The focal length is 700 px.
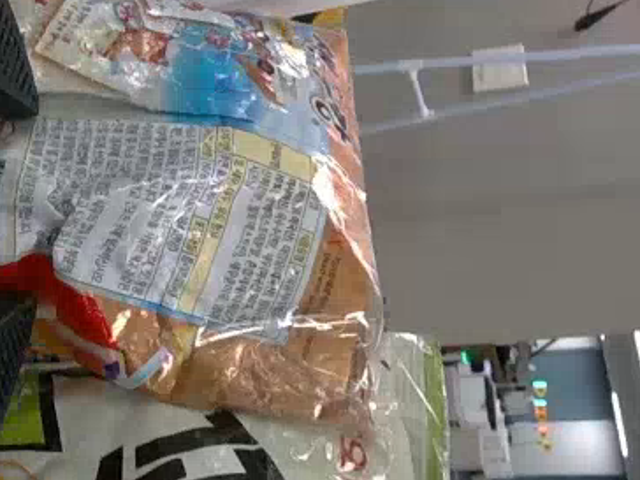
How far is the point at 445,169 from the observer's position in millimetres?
1484

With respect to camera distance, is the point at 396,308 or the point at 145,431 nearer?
the point at 145,431

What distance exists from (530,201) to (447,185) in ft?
0.554

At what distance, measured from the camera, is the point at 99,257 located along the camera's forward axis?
16.8 cm

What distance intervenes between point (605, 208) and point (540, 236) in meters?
0.151

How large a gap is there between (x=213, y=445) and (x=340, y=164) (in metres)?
0.086

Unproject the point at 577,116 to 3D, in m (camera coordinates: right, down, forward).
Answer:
(0.513, -0.248, 1.401)

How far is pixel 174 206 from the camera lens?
0.178 metres

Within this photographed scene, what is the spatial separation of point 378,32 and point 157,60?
1.631m

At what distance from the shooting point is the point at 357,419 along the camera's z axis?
18.2 centimetres

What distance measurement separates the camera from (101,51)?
7.56 inches

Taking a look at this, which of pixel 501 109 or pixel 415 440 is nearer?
pixel 415 440

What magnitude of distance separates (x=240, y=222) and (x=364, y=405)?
0.189ft

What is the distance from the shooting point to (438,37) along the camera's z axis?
166.4cm

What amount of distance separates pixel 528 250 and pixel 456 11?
600mm

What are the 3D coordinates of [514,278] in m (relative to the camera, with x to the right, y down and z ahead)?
(0.451, 0.089, 1.652)

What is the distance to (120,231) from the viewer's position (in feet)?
0.561

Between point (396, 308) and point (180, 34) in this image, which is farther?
point (396, 308)

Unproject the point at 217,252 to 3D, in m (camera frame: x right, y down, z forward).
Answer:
(-0.027, 0.003, 0.180)

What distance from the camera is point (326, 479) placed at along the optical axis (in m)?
0.173

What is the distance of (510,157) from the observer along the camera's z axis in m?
1.435
